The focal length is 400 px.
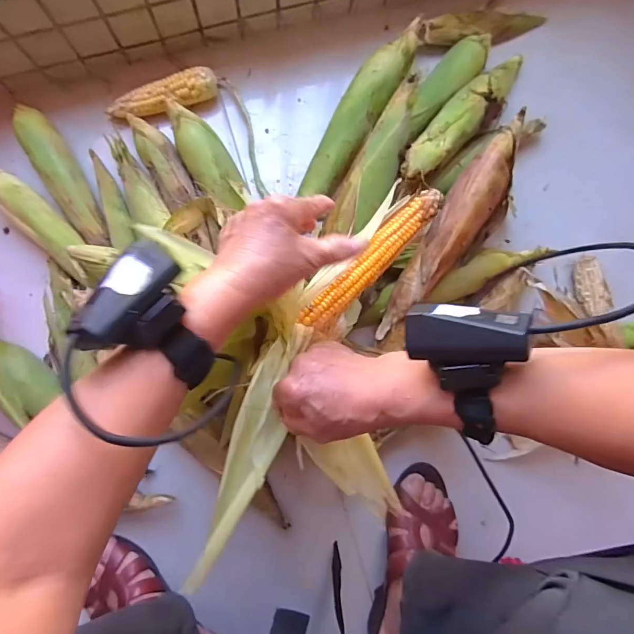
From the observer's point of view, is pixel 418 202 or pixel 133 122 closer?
pixel 418 202

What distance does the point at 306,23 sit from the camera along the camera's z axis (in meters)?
0.550

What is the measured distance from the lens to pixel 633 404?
7.66 inches

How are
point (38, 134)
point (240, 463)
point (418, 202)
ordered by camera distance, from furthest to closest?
point (38, 134) → point (418, 202) → point (240, 463)

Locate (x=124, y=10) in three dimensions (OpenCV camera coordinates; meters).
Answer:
(-0.213, -0.338, 0.443)

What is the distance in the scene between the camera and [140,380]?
228mm

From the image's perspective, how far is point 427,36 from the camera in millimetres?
523

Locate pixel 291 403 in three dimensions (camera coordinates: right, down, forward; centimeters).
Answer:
(-1.9, 6.6, 30.5)

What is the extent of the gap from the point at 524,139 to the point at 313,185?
0.299 m

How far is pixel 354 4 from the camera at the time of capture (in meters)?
0.542

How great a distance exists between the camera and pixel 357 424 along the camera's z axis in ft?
0.953

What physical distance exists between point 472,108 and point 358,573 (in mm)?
585

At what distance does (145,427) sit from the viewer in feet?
0.738

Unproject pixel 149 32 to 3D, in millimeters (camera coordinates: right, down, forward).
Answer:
(-201, -341, 481)

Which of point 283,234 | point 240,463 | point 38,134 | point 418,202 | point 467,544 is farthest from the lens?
point 467,544

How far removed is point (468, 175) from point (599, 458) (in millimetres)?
337

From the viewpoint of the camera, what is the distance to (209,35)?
1.687 feet

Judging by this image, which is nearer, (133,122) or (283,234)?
(283,234)

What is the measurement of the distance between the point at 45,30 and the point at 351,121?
0.349m

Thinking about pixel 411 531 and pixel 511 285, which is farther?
pixel 511 285

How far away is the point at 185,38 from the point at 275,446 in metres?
0.508

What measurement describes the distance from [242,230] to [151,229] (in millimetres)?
103

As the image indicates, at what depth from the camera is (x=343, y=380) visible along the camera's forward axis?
301mm
